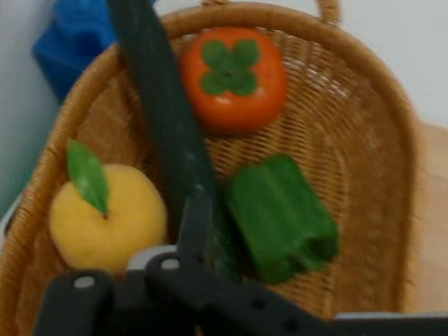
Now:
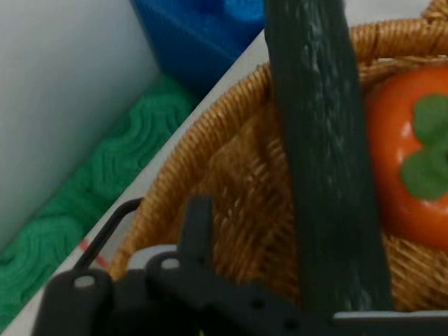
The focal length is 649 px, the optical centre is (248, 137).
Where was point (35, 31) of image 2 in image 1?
out of view
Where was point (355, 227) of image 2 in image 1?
[176, 110]
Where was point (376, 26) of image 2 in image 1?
[176, 12]
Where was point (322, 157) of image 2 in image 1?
[151, 76]
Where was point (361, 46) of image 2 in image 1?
[170, 25]
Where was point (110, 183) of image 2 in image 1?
hidden
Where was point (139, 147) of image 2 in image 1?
hidden
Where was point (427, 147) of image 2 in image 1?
[212, 68]
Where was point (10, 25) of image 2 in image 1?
out of view
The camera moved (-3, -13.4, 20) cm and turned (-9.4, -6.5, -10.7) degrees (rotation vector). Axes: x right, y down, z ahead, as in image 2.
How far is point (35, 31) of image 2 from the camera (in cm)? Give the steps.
Same point in image 1: out of view, so can't triangulate
Depth by eye ≈ 48.1 cm
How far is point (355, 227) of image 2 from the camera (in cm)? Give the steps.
Same point in image 1: (176, 110)
Lens distortion: small
Corrected for the turn = (176, 110) rotated by (9.4, 6.5, 10.7) degrees = (265, -4)
Shift in y = -4 − 227 = -231 px
Pixels from centre = -4 − 137 = -141 px
Depth = (focal length × move down − pixels from centre × move ahead) / shift = (649 × (-13.4) − (-141) × 20) / (-231) = (-8696.6 − (-2820)) / (-231) = -5876.6 / (-231) = 25.4 cm
